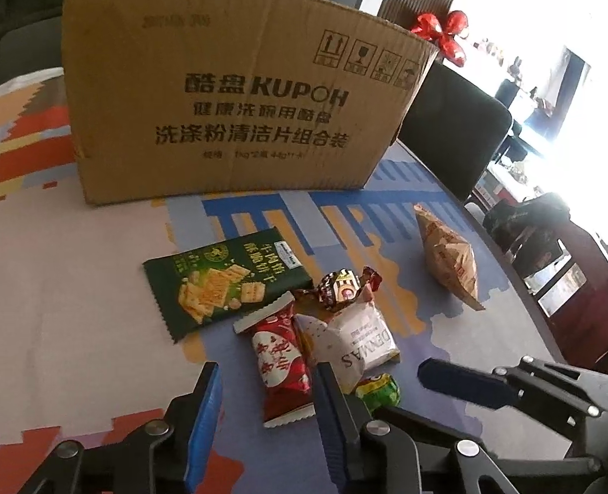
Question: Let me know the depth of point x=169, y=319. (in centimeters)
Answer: ~14.4 centimeters

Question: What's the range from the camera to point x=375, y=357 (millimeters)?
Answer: ~140 millimeters

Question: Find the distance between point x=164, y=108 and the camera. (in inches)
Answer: ~5.8 inches

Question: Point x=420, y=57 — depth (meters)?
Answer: ~0.174 meters

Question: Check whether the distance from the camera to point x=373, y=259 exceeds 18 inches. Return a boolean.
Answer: false

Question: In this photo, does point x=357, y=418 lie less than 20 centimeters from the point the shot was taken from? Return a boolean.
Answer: true

